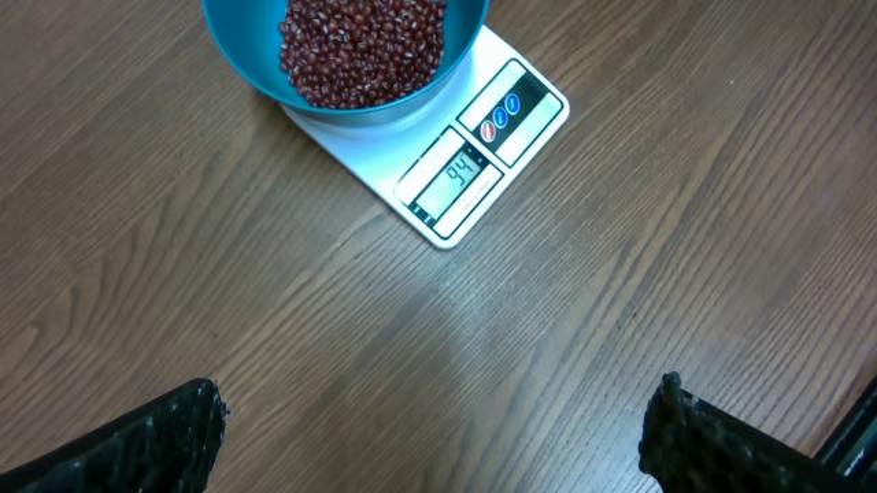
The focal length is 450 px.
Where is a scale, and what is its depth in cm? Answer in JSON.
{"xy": [440, 159], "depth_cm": 32.7}
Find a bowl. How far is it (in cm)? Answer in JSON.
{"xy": [254, 36], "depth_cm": 28.8}
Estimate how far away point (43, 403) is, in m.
0.317
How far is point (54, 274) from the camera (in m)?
0.329
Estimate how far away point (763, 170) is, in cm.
35.5
